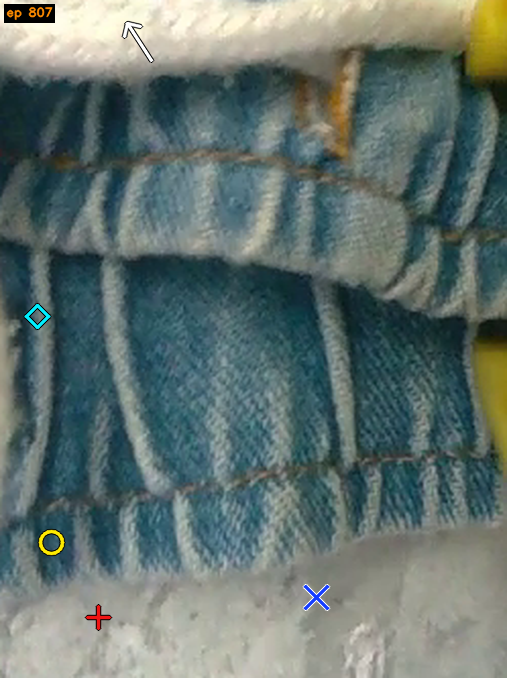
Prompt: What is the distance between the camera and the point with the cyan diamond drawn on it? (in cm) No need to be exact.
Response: about 8 cm

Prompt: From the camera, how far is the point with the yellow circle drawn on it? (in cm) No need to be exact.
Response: about 8 cm

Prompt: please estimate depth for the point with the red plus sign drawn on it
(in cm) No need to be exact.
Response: about 9 cm

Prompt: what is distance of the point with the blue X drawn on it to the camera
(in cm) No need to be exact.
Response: about 9 cm

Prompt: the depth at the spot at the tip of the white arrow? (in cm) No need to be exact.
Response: about 7 cm

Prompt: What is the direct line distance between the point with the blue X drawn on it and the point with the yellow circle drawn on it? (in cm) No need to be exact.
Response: about 3 cm

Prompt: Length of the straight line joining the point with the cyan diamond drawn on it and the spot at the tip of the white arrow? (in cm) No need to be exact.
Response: about 3 cm

